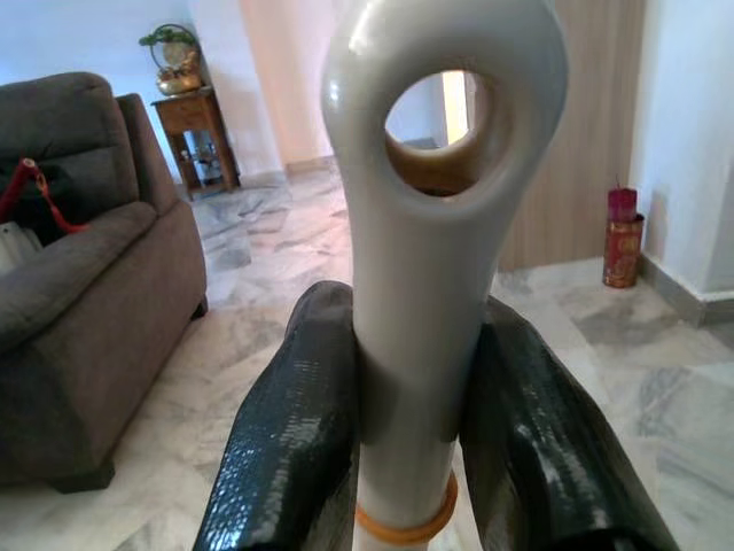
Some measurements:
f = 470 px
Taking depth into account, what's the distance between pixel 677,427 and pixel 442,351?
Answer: approx. 120 cm
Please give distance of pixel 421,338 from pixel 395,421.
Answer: approx. 2 cm
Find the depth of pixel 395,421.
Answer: approx. 8 cm
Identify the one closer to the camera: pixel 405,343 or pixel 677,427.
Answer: pixel 405,343
